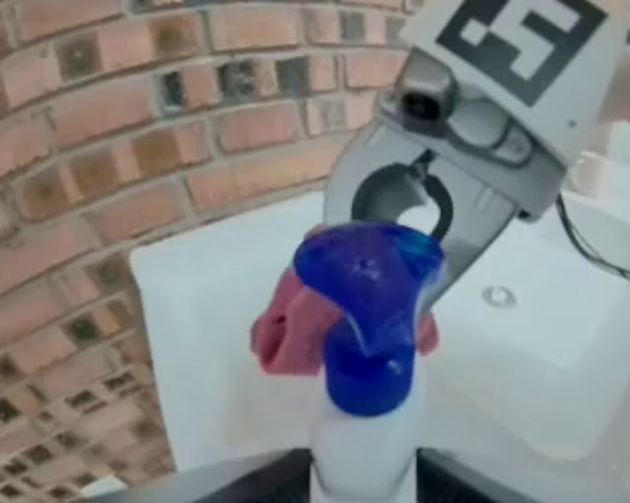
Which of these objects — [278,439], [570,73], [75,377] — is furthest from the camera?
[75,377]

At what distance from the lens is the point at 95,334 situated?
377 mm

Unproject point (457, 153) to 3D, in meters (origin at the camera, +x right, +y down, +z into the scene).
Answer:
(0.066, -0.049, 0.136)

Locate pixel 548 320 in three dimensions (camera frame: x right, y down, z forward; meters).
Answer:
(0.275, 0.073, 0.290)

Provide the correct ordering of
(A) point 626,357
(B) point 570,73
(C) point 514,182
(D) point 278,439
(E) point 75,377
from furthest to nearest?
(E) point 75,377, (A) point 626,357, (D) point 278,439, (C) point 514,182, (B) point 570,73

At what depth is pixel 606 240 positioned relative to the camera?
0.457 meters

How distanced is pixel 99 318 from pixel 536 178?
48.7cm

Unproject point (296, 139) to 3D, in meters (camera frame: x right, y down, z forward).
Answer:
(-0.027, -0.159, 0.432)

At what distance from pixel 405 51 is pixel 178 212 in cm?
42.3

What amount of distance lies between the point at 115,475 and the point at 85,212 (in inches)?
20.72

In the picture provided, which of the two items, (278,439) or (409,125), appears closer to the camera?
(409,125)

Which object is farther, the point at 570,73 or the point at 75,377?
the point at 75,377

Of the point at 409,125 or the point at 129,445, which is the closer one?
the point at 409,125

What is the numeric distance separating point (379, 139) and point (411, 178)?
0.027 m

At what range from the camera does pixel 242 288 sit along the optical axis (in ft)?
1.160

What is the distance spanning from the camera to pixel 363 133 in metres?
0.161

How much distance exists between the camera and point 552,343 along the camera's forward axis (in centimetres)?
25.9

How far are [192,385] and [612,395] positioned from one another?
0.379 m

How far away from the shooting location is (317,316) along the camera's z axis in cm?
12.3

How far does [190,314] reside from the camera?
0.316 m

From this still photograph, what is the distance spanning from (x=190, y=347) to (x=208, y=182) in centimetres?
22.0

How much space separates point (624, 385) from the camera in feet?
0.605

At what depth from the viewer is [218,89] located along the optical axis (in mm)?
357
